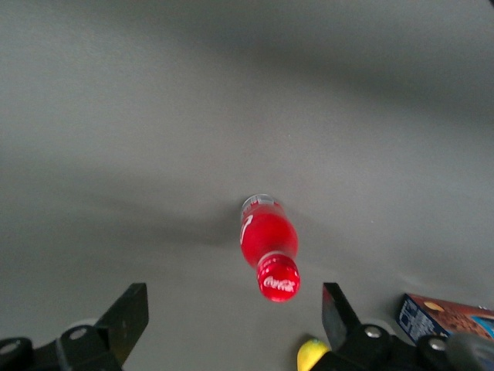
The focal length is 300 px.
Given the red cookie box at (x=444, y=318) and the yellow lemon at (x=312, y=353), the object more distant from the gripper's fingertips is the red cookie box.
From the camera's view, the bottle at (x=271, y=246) is located, with respect to the hand, on the right.
The depth of the yellow lemon at (x=312, y=353) relative to the bottle at (x=271, y=246), from the camera's perspective: farther.
In this shot, the vertical image direction of the bottle at (x=271, y=246) with respect to the red cookie box at (x=444, y=318) is up.
